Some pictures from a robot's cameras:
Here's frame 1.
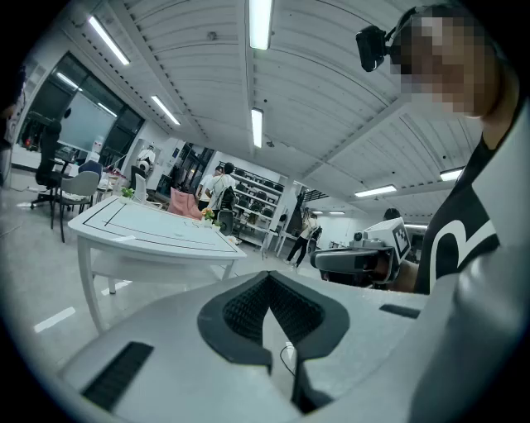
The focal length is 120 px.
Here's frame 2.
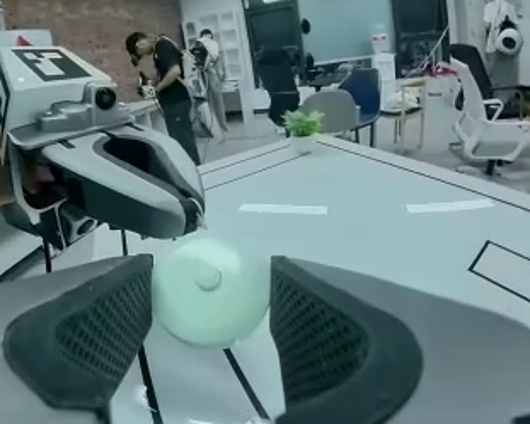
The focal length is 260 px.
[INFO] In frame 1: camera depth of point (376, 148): 1.74 m.
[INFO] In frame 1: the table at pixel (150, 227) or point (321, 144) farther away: Point (321, 144).
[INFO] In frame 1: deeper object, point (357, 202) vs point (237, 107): Point (357, 202).
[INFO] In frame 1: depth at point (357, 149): 2.03 m.
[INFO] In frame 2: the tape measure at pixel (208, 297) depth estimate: 0.10 m.
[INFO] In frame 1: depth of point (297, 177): 4.29 m.
